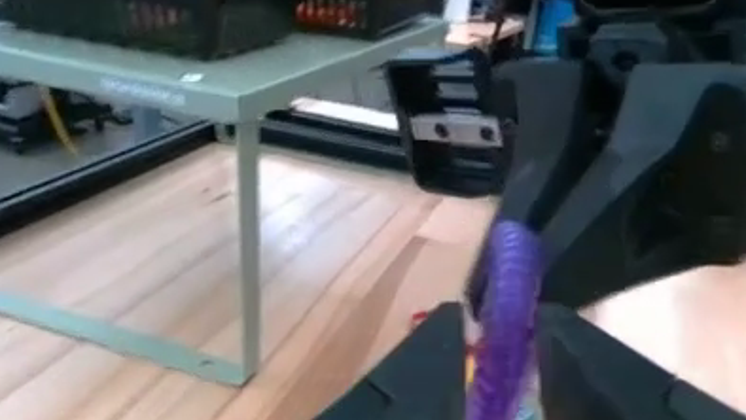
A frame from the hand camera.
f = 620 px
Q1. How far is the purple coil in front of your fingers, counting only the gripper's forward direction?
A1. About 0.02 meters

